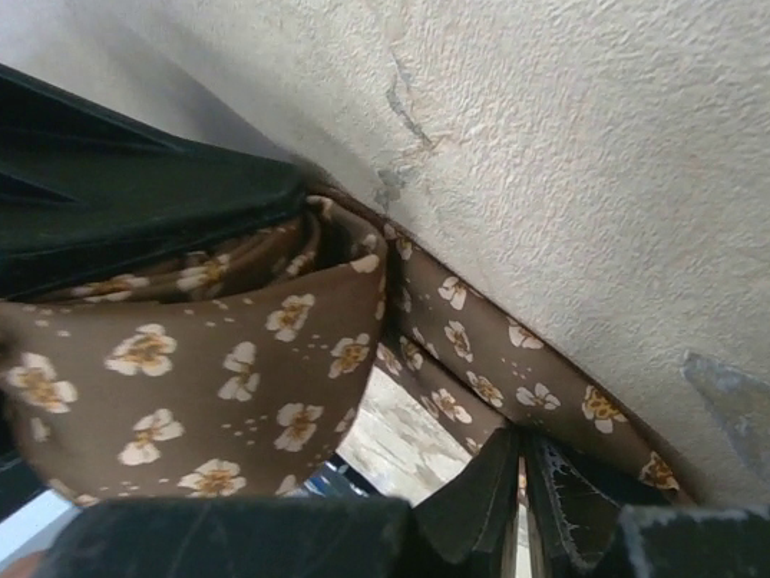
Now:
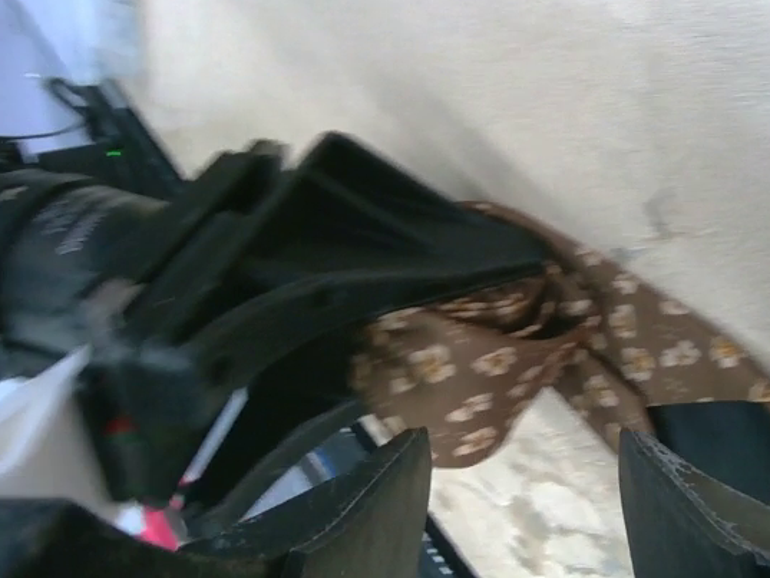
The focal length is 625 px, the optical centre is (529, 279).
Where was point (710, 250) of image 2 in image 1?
[491, 160]
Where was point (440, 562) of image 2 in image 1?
hidden
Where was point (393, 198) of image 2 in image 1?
[29, 160]
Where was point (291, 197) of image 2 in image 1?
moved
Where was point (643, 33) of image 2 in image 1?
out of view
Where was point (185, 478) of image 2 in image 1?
out of view
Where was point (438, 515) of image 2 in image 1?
[367, 474]
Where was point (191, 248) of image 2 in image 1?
moved
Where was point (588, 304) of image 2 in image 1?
[372, 260]
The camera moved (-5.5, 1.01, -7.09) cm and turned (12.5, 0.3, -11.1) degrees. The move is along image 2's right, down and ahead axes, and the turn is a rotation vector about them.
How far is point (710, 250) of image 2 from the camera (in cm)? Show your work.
Same point in image 1: (491, 160)
Lens distortion: small
With the camera's turn undone = (491, 160) rotated by (-12.5, -0.3, 11.1) degrees = (499, 292)
Shift in x = 499 − 710 = -211 px
Pixels from centre = 499 − 529 = -30 px
Depth = (focal length × move right − pixels from centre × move ahead) / shift = (625 × (-5.5) − (-30) × (-7.09)) / (-211) = (-3437.5 − 212.7) / (-211) = -3650.2 / (-211) = 17.3 cm
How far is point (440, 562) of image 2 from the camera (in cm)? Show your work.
Same point in image 1: hidden, so can't triangulate
Depth ≈ 37.1 cm
